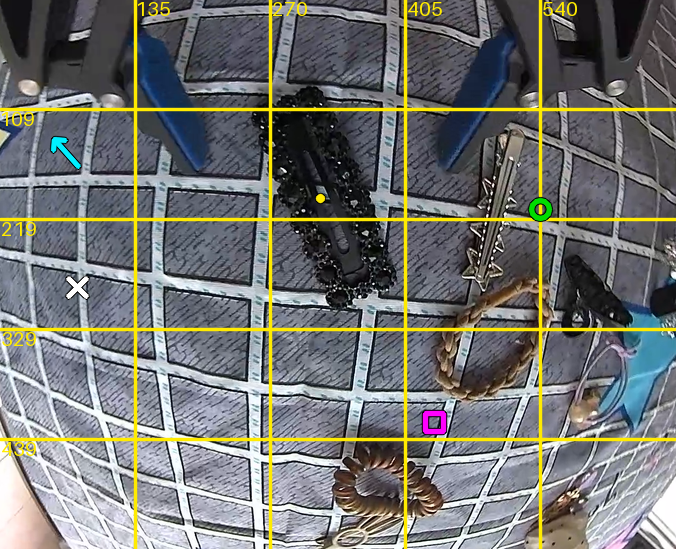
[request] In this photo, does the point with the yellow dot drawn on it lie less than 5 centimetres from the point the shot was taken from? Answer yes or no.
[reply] No
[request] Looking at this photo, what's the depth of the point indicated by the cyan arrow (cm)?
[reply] 10.6
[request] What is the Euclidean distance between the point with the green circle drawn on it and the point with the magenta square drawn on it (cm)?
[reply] 10.7
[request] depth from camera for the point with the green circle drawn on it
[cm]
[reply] 12.4
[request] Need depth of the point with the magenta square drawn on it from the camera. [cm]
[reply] 13.8
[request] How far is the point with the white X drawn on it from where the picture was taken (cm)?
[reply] 11.9
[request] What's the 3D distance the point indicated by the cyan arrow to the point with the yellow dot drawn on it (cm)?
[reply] 13.6
